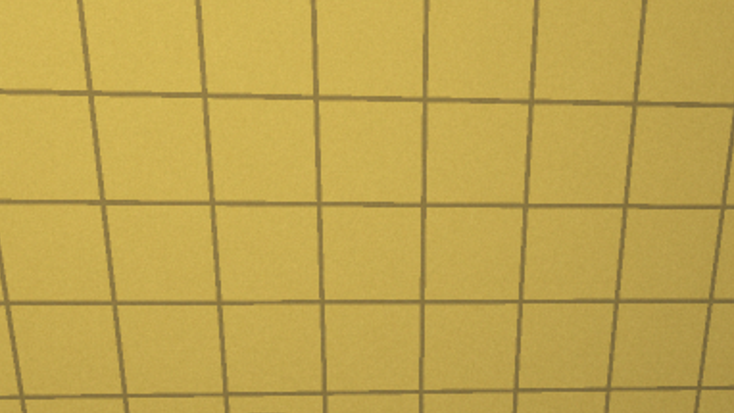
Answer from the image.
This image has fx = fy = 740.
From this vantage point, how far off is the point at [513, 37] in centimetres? 21.6 centimeters
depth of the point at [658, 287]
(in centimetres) 23.1 centimeters
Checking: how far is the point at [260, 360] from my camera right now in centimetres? 24.1 centimeters
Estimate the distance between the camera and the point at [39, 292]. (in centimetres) 23.9 centimeters
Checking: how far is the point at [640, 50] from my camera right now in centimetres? 21.5 centimeters
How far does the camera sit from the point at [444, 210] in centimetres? 22.8 centimeters
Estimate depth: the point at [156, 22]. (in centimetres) 21.9 centimeters
